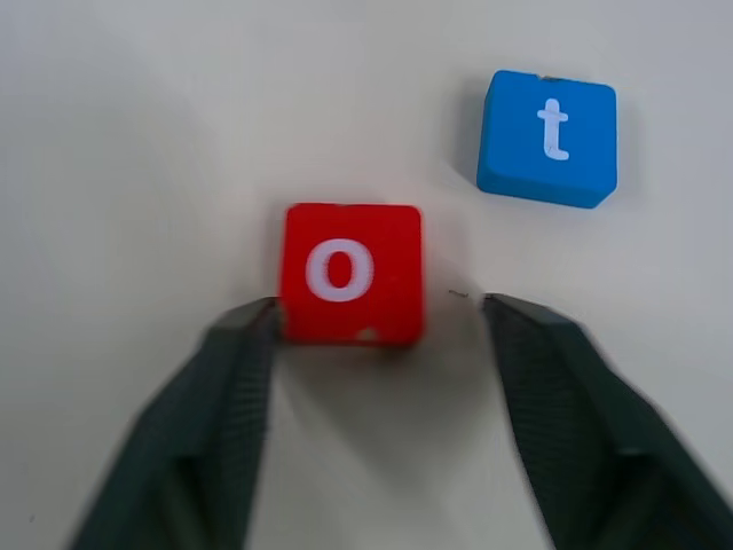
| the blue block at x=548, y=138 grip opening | 35 millimetres |
